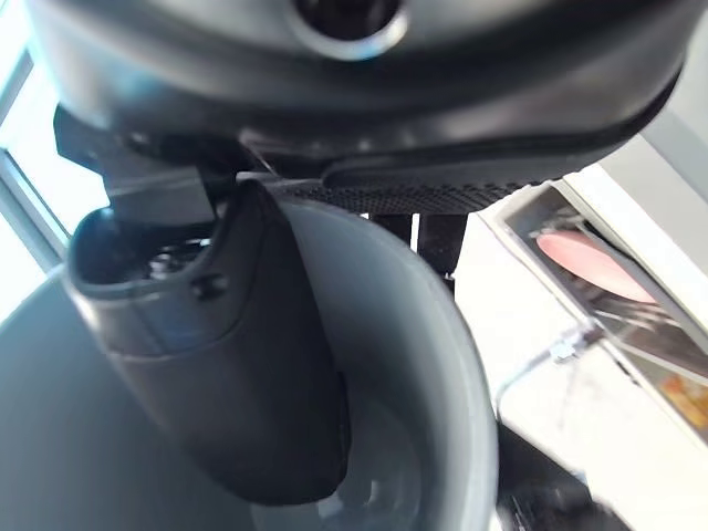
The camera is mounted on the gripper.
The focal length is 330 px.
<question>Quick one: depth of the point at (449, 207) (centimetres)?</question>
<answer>~8.1 cm.</answer>
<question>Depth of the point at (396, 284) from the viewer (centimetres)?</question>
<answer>~6.7 cm.</answer>
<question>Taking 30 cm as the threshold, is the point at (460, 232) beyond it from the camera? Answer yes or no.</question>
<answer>No.</answer>
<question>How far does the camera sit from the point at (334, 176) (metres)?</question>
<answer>~0.058 m.</answer>
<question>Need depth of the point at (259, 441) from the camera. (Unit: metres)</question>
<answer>~0.066 m.</answer>
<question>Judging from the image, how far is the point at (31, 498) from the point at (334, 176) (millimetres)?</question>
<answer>~99 mm.</answer>
